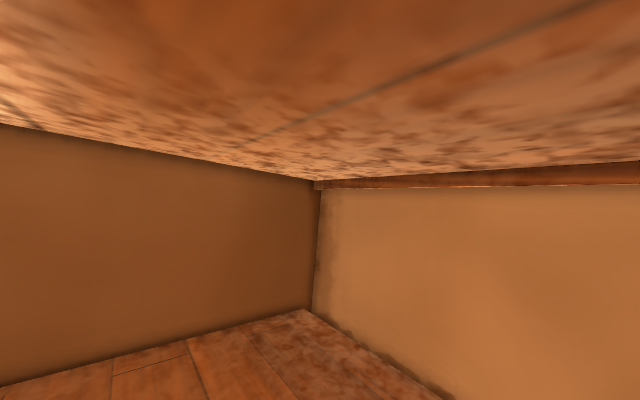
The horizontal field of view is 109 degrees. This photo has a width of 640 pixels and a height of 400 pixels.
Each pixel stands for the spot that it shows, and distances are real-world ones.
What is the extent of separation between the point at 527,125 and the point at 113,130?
54.9cm

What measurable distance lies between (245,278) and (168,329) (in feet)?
0.668

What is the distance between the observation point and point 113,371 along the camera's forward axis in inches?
17.49

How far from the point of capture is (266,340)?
0.588 metres

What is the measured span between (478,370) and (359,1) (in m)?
0.603

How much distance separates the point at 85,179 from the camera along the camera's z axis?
455mm

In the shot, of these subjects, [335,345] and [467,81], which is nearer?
[467,81]

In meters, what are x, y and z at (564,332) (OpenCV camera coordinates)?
(0.381, 0.206, 0.361)

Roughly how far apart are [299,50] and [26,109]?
1.320ft

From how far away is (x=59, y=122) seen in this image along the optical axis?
34.9 centimetres

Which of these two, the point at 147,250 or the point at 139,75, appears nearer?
the point at 139,75

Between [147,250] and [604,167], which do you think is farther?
[147,250]

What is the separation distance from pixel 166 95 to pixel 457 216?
53.2cm

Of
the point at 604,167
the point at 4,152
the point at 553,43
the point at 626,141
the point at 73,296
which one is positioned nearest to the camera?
the point at 553,43

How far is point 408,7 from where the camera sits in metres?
0.107

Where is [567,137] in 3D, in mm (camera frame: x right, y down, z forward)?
(259, -65, 243)

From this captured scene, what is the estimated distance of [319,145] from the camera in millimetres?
354

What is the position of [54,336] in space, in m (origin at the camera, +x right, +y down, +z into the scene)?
(-0.496, 0.255, 0.434)

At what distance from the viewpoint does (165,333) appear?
546mm

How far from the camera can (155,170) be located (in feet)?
1.726

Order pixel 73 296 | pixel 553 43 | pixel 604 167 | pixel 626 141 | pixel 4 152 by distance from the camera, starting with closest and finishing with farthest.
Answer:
pixel 553 43 < pixel 626 141 < pixel 604 167 < pixel 4 152 < pixel 73 296

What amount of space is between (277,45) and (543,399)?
2.002 feet

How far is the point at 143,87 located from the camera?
8.31 inches
